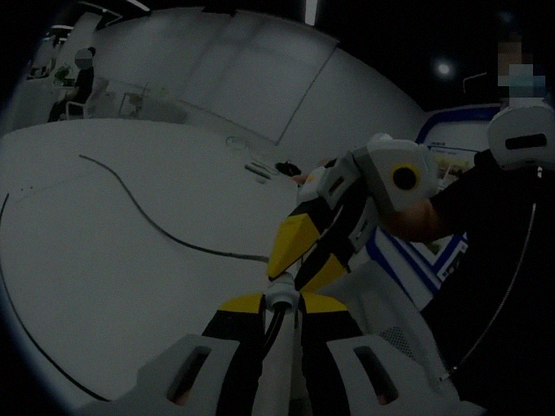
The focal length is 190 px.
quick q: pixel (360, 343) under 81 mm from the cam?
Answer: yes
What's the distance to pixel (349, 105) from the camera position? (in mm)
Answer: 1981 mm
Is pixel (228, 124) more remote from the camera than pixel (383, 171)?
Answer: yes
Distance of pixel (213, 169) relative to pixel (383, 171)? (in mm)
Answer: 743 mm
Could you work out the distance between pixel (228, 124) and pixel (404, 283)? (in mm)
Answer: 2624 mm
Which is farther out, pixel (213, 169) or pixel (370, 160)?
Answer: pixel (213, 169)
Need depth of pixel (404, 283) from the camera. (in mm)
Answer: 1187 mm
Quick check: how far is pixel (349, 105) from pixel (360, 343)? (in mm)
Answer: 2512 mm
